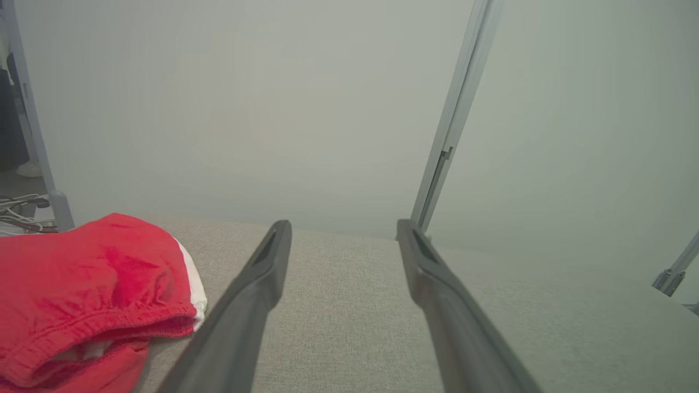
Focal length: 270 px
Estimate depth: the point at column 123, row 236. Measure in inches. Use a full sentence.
The distance between the lens and the point at column 123, row 236 is 11.0 inches.
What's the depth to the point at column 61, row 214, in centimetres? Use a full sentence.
In this image, the depth of the point at column 61, row 214 is roughly 66.4 centimetres.
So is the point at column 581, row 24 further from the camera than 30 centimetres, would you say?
Yes.
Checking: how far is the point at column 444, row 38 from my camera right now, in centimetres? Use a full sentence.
The point at column 444, row 38 appears at a camera distance of 58.5 centimetres.
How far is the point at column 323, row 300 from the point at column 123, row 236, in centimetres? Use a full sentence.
Between the point at column 323, row 300 and the point at column 123, row 236, the distance is 22.8 centimetres.
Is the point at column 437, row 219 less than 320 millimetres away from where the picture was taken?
No.
